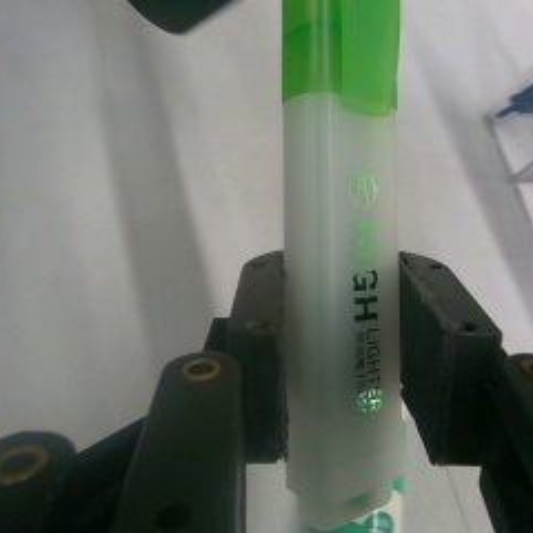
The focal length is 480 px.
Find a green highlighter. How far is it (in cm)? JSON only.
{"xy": [340, 32], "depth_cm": 7.8}
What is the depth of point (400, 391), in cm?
8.9
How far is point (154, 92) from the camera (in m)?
0.20
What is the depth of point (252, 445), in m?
0.08
